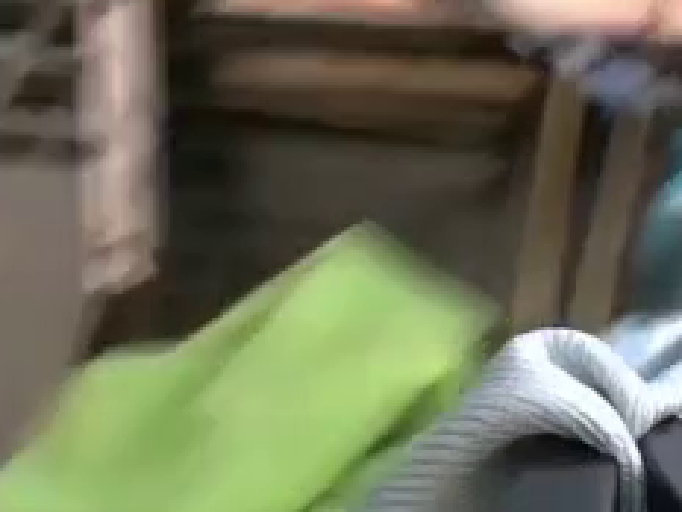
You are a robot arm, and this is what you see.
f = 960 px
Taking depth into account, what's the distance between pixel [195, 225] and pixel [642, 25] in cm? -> 27.9
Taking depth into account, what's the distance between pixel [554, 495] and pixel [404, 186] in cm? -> 44.3
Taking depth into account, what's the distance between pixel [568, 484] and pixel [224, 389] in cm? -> 31.9
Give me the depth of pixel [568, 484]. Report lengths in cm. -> 8.1
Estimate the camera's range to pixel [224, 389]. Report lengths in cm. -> 39.2
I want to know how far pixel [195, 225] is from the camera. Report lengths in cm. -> 51.7
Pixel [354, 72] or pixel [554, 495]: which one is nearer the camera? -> pixel [554, 495]
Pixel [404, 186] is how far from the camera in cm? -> 51.8
